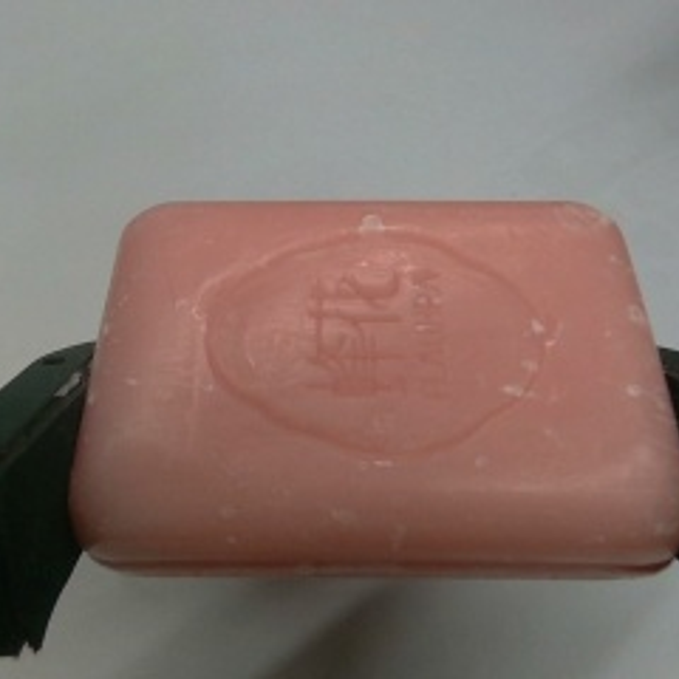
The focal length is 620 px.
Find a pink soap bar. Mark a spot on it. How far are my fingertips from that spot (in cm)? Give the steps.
Where the fingertips would meet: pixel (358, 380), depth ≈ 11.4 cm
Pink soap bar: pixel (377, 408), depth ≈ 7.3 cm
Ahead = object depth − fingertip depth = 7.3 − 11.4 = -4.1 cm
Right of the fingertips ≈ -0.1 cm
Down from the fingertips ≈ 0.1 cm
Straight-line distance = √(ahead² + right² + down²) = √((-4.1)² + (-0.1)² + 0.1²) = 4.1 cm
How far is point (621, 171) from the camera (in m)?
0.207
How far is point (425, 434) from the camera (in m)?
0.072
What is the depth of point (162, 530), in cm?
7.0
